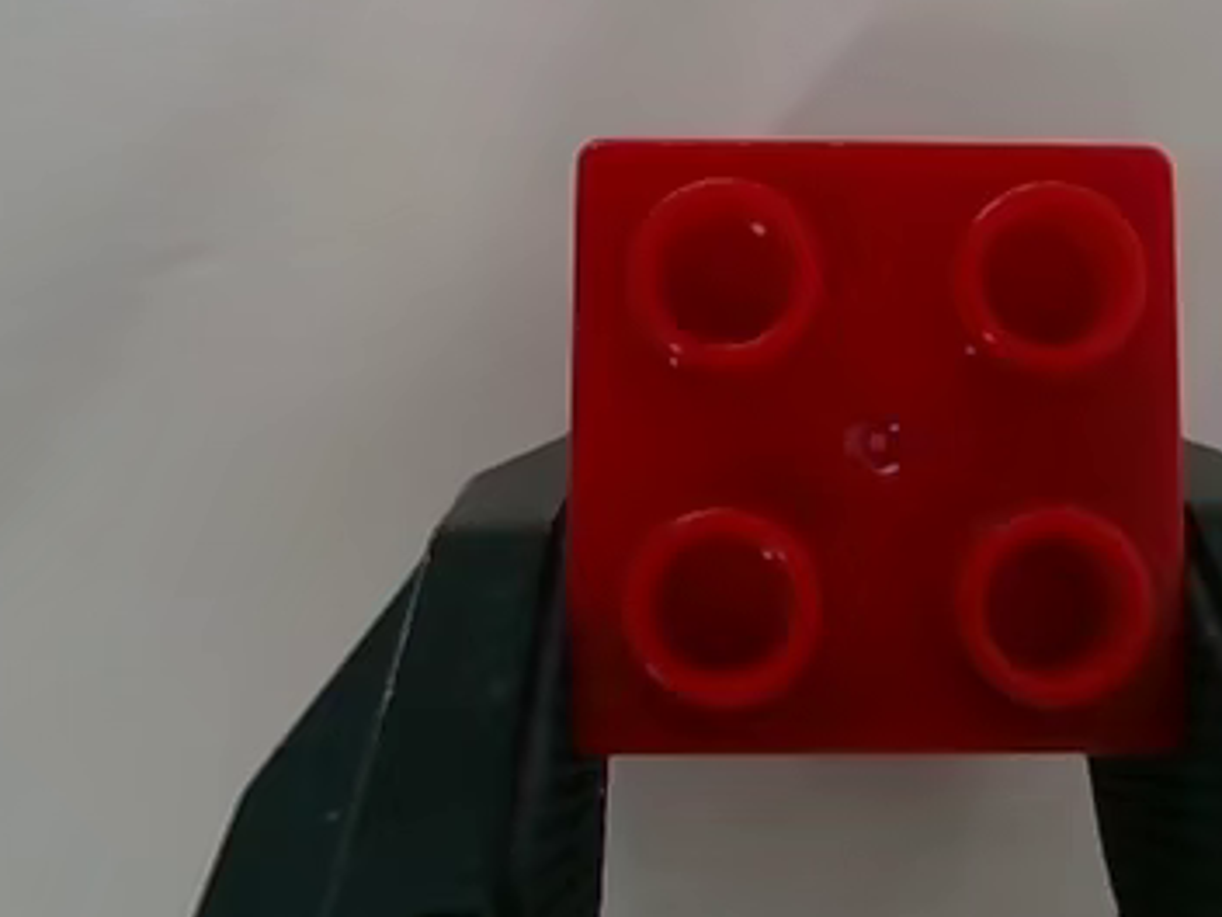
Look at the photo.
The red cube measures 3cm across.
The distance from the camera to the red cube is 7cm.
